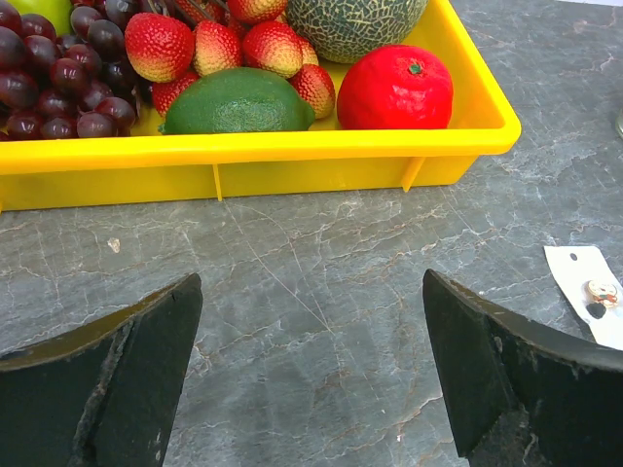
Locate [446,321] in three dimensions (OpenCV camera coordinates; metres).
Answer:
(0.042, 0.029, 0.125)

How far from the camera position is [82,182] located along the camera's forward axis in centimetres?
21.1

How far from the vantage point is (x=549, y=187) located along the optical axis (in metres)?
0.296

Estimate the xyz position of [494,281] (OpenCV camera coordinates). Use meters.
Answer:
(0.114, 0.031, 0.246)

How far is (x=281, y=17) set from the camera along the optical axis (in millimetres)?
286

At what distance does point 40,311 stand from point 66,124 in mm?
105

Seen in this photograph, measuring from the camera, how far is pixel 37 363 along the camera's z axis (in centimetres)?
6.7

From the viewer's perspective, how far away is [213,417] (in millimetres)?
187

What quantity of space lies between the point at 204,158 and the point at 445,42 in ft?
0.676

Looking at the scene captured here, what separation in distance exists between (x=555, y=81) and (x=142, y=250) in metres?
0.401

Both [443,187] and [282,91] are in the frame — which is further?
[443,187]

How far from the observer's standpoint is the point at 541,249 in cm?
26.4

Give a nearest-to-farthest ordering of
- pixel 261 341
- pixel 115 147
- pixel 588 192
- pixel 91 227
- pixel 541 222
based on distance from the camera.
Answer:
pixel 115 147 → pixel 261 341 → pixel 91 227 → pixel 541 222 → pixel 588 192

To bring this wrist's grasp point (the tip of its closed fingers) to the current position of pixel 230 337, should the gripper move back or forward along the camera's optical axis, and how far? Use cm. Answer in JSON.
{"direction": "forward", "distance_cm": 5.8}

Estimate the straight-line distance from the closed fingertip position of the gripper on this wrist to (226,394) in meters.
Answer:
0.087

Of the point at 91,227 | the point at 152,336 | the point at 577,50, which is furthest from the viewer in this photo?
the point at 577,50

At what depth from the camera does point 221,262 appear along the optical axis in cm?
22.9

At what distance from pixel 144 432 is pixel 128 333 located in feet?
0.097

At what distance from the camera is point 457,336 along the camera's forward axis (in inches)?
4.53

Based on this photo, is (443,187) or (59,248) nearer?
(59,248)

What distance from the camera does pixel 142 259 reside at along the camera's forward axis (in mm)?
224

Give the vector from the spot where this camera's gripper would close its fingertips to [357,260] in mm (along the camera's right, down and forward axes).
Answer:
(28, -3, 92)

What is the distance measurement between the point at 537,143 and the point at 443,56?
0.113 metres

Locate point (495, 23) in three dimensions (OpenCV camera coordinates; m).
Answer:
(0.195, -0.230, 0.413)

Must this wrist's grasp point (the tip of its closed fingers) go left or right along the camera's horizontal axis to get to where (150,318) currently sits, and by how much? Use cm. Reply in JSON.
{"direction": "left", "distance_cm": 4.3}

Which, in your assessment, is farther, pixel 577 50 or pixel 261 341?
pixel 577 50

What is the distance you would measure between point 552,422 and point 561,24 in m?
0.511
